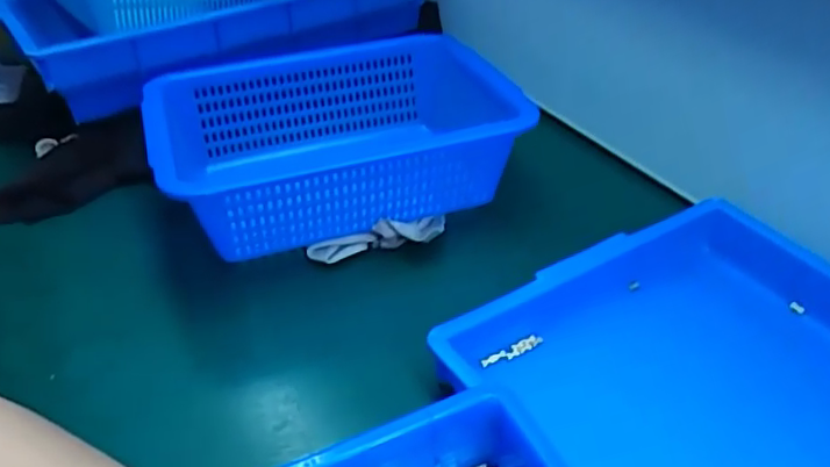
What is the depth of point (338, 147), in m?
0.591
